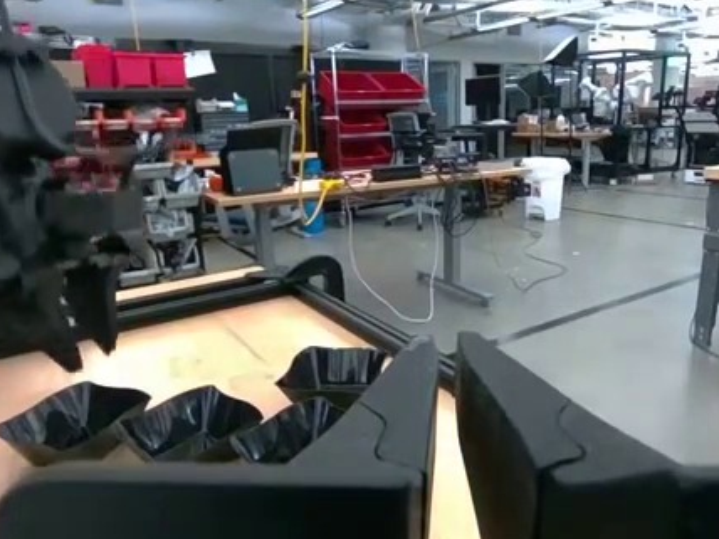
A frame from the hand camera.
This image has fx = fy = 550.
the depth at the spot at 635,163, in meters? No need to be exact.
5.49 m.

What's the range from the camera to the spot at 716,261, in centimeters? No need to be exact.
230 cm.

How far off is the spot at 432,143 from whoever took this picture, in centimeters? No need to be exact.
326 cm.

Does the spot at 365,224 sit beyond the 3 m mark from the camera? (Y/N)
Y.

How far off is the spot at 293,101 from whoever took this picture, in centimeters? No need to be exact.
451 cm.

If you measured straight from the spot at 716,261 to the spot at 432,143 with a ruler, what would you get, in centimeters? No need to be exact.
165 cm.

